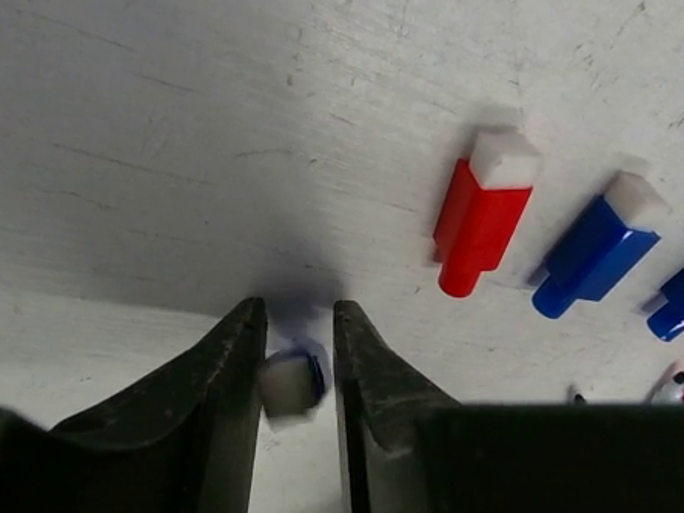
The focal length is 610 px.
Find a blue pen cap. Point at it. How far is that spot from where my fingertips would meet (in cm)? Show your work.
Where the fingertips would meet: at (297, 313), depth ~ 14.9 cm
Blue pen cap: at (613, 231), depth ~ 13.9 cm
Ahead = object depth - fingertip depth = 13.9 - 14.9 = -1.0 cm
Right of the fingertips ~ 7.3 cm
Down from the fingertips ~ -2.0 cm
Distance = sqrt(ahead**2 + right**2 + down**2) = sqrt((-1.0)**2 + 7.3**2 + (-2.0)**2) = 7.6 cm
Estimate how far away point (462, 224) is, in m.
0.130
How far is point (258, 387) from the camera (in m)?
0.152
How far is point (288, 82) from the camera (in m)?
0.108
